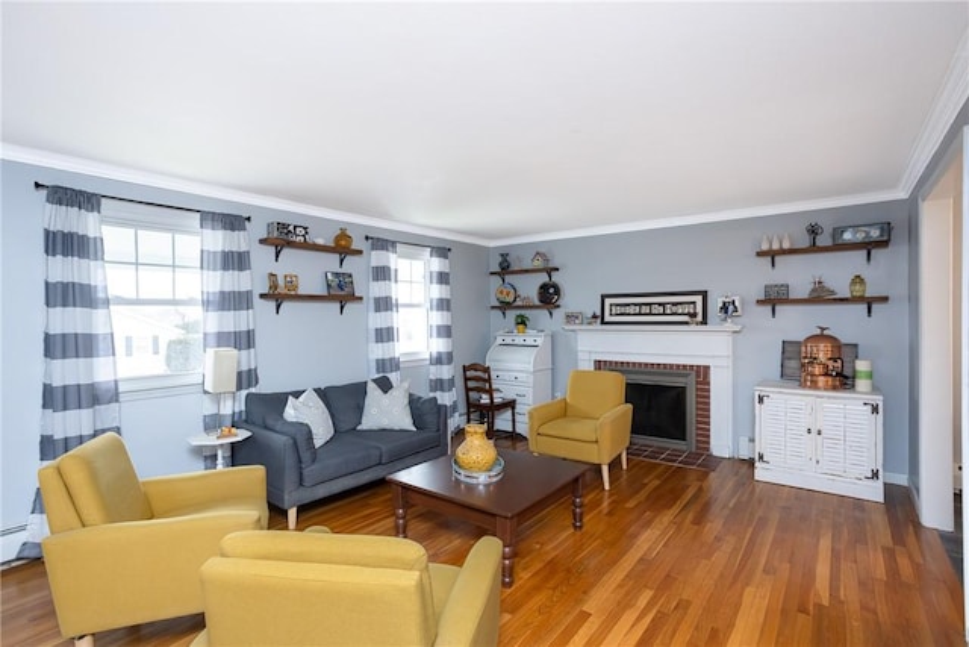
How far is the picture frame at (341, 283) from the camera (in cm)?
467.2
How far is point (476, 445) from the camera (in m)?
3.053
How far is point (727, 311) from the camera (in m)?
4.859
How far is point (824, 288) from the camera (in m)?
4.391
